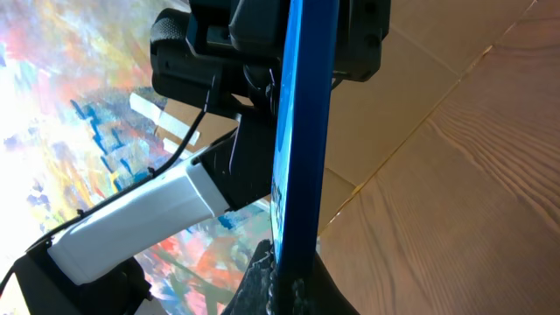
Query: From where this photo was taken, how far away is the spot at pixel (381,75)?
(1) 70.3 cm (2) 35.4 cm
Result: (1) 70.3 cm
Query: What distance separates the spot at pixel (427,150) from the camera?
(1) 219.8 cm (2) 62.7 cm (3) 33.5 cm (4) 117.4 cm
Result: (2) 62.7 cm
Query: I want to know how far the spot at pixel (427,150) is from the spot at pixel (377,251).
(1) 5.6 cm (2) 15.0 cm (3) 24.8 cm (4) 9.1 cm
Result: (3) 24.8 cm
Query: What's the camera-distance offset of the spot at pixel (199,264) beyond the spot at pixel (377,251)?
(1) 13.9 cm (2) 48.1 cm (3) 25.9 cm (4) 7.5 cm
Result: (2) 48.1 cm
